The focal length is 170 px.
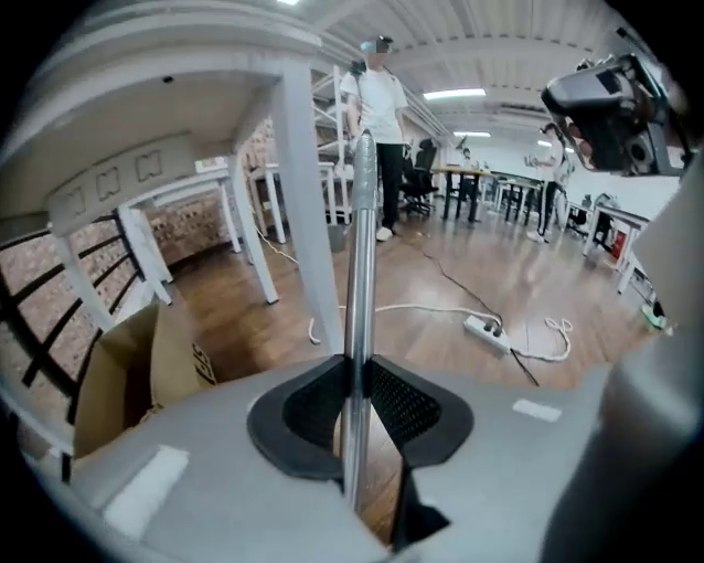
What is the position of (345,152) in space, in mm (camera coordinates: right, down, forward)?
(-95, -1923, 2134)

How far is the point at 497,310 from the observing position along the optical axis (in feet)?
2.065

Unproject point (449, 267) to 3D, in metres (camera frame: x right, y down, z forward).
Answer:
(0.645, -0.091, 1.009)

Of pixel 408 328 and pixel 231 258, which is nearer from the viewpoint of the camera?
pixel 408 328

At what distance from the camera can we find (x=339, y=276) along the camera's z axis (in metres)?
1.000

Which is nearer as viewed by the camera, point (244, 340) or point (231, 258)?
point (244, 340)

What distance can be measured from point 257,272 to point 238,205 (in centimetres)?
30.0

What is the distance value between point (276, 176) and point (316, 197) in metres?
1.630

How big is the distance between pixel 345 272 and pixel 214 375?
2.773ft

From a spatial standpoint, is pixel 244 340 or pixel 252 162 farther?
pixel 252 162

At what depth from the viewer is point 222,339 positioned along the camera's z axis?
606mm

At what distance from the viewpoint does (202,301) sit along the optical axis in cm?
83.6

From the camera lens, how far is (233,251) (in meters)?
1.556

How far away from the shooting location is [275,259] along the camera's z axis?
1.273 metres

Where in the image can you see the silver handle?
(360, 254)

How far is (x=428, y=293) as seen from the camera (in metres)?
0.799

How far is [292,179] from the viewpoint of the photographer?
0.231 m

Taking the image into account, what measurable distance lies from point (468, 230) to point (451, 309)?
1641mm
